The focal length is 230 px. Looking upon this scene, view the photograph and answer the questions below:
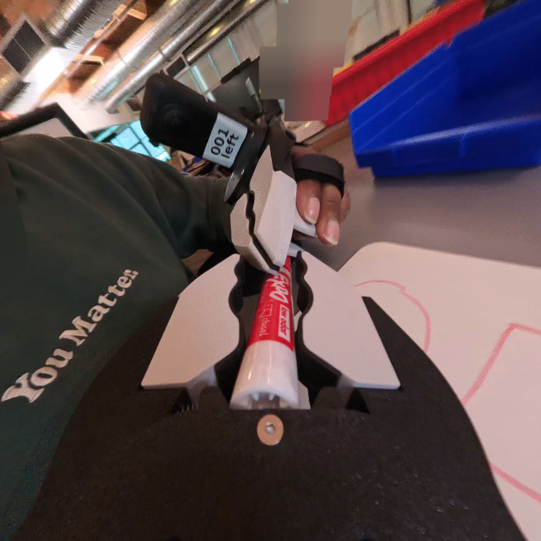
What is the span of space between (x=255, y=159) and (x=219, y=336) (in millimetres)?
149

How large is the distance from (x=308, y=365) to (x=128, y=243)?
263mm

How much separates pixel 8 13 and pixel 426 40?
4.930 meters

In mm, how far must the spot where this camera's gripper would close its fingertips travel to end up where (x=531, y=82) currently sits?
533

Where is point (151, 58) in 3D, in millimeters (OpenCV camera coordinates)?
(-2363, -4214, 4505)

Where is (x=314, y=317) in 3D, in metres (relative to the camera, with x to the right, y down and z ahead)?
(0.016, 0.017, 0.083)

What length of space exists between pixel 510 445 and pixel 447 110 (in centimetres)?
53.9

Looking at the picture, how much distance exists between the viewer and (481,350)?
0.445ft

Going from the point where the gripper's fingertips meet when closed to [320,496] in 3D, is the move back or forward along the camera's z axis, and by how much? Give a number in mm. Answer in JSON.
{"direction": "back", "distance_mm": 104}

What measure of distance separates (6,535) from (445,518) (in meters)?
0.224

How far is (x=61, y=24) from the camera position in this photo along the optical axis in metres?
2.574

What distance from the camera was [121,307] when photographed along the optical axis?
216 mm

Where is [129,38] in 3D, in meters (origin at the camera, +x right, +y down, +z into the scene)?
(-2.469, -4.066, 3.982)

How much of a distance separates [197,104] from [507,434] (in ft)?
0.897

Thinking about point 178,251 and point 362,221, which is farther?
point 178,251

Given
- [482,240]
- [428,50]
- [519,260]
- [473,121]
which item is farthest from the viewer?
[428,50]

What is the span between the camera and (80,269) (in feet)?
0.692

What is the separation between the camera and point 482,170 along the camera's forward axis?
0.258 meters

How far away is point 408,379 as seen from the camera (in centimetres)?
6.3

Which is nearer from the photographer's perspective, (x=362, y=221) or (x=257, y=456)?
(x=257, y=456)

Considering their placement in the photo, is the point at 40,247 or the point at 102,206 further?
the point at 102,206

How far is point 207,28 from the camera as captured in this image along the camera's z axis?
456.8 centimetres

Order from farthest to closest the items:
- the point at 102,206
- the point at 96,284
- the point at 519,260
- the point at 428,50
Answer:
the point at 428,50
the point at 102,206
the point at 96,284
the point at 519,260

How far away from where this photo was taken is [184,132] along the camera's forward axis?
0.185 m

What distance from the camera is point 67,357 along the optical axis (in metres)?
0.176

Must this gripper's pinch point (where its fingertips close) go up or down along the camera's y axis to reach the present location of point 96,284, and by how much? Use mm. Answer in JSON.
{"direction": "down", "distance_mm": 22}

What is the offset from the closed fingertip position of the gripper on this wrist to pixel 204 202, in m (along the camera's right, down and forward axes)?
(-0.109, -0.105, 0.232)
